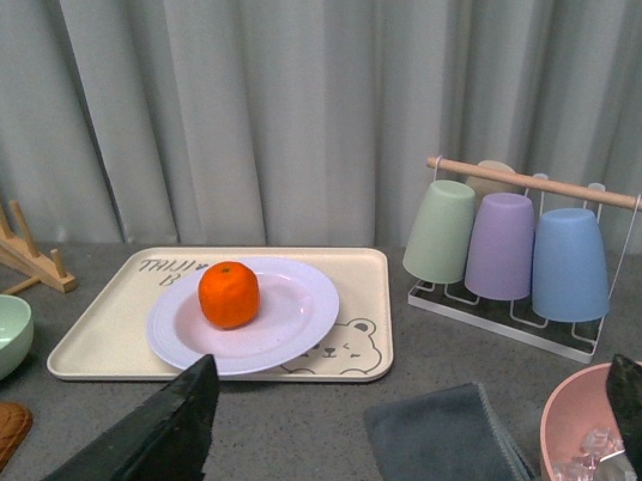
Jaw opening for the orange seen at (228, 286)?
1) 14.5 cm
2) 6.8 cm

2

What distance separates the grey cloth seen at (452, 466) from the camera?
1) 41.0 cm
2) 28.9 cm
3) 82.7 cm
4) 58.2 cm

1

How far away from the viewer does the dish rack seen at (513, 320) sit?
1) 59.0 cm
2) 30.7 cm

1

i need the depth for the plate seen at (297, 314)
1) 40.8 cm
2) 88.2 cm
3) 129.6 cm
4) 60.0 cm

4

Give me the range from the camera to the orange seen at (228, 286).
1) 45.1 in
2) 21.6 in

2

